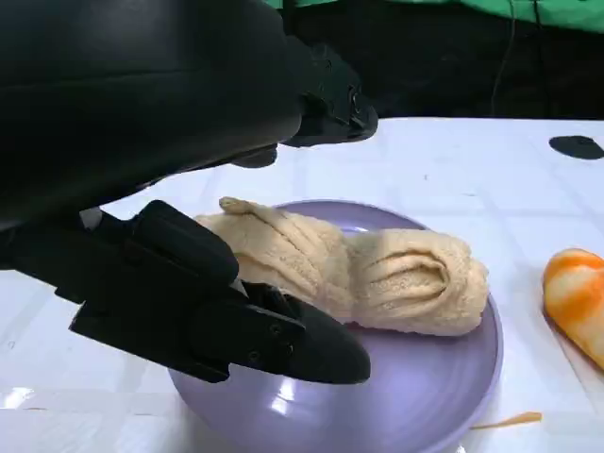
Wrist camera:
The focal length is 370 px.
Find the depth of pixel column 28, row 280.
27.9cm
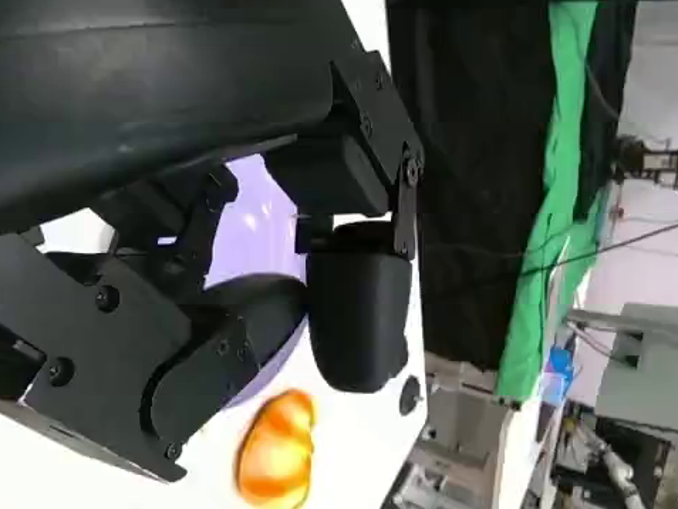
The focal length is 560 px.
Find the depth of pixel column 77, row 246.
29.4cm
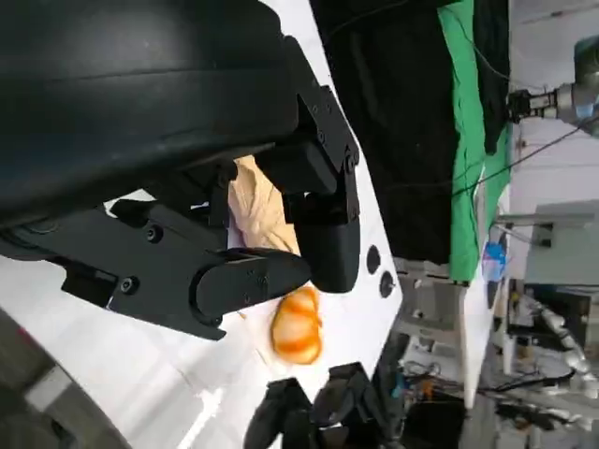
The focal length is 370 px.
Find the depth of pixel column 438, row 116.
89.5cm
